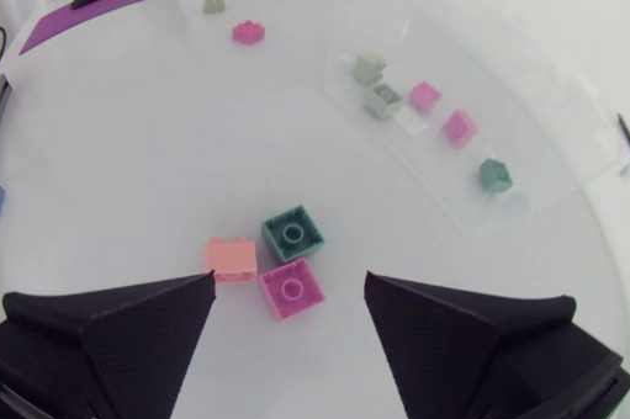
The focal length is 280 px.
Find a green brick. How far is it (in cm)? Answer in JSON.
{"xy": [292, 235], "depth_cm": 19.3}
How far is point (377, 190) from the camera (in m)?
0.240
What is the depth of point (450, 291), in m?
0.065
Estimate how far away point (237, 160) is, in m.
0.233
